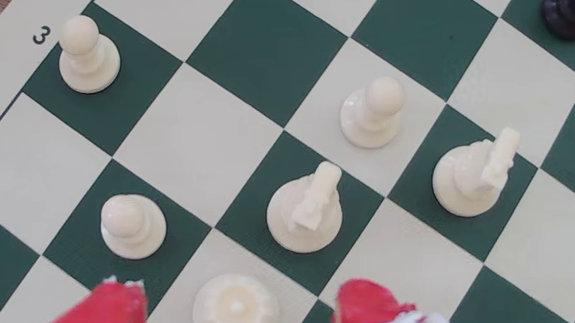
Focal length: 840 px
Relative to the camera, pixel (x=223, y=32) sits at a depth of 9.8 inches.
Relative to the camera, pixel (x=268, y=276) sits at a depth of 9.5 inches.
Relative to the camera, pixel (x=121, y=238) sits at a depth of 8.4 inches.
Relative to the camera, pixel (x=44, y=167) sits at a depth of 9.4 inches.
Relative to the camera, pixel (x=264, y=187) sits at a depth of 9.6 inches.
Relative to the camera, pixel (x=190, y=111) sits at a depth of 9.6 inches.
